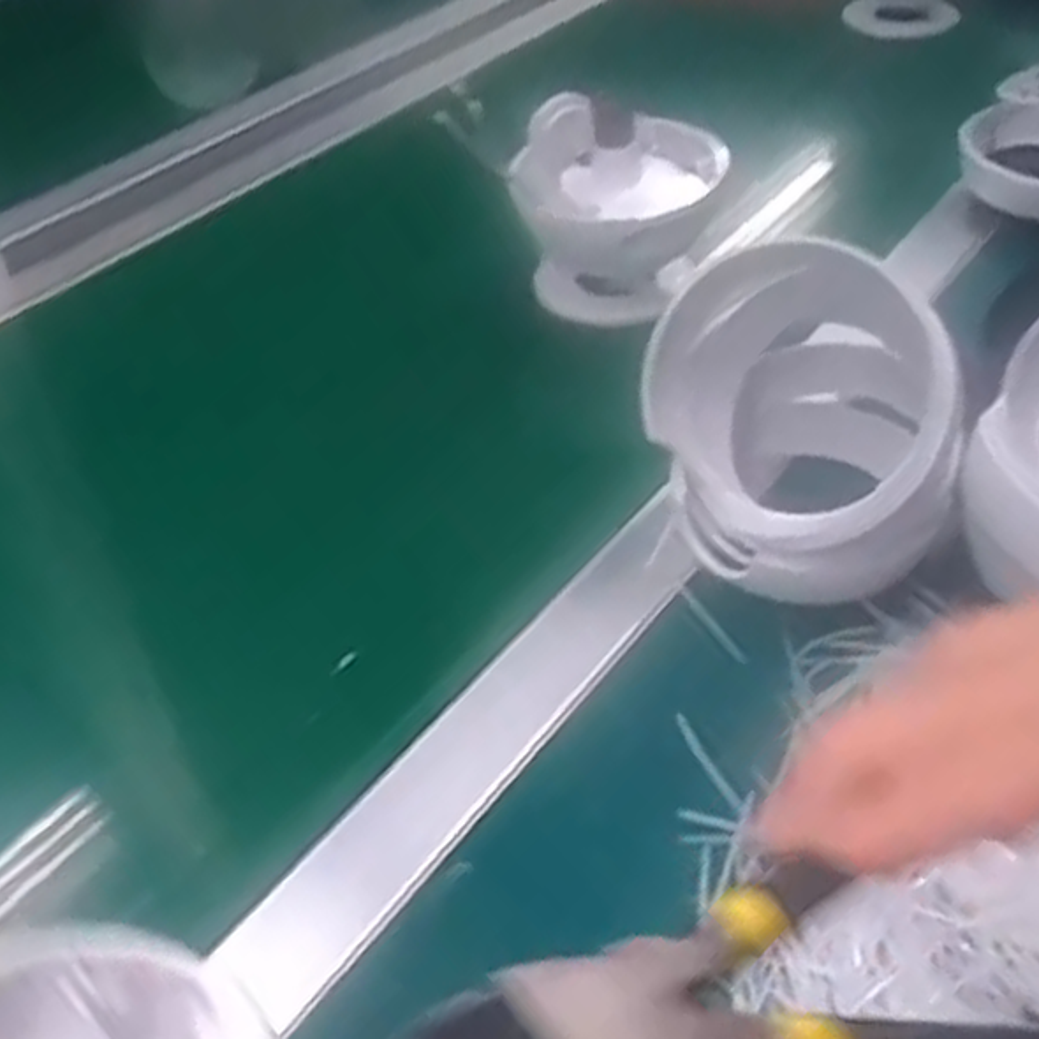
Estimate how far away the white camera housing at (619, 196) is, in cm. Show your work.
Opposite edges: (607, 98), (607, 327)
Physical size ≈ 13.2 cm
Apparent size = 327 − 98 = 229 px
Focal length ≈ 1220 px
Distance = focal length × physical size ÷ apparent size = 1220 × 13.2 ÷ 229 = 70.3 cm
